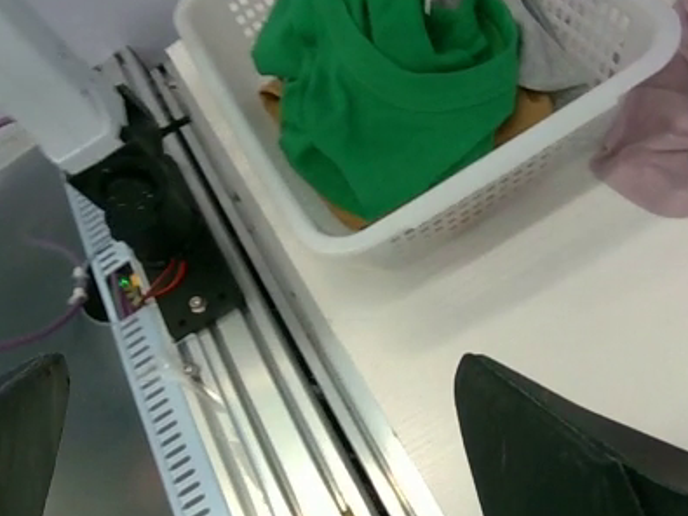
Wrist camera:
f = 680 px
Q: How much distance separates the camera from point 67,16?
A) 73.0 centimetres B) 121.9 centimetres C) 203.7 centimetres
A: A) 73.0 centimetres
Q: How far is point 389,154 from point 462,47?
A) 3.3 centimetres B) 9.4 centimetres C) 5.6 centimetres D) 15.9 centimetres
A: B) 9.4 centimetres
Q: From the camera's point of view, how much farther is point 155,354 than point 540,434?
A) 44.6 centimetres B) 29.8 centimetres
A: A) 44.6 centimetres
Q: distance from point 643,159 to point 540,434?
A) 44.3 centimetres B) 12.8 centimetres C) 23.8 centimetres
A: A) 44.3 centimetres
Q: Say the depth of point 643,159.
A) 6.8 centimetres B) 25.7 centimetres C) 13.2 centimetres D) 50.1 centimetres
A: D) 50.1 centimetres
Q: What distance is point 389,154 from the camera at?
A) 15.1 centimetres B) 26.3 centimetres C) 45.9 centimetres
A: C) 45.9 centimetres
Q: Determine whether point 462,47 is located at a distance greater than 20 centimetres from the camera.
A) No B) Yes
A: B) Yes
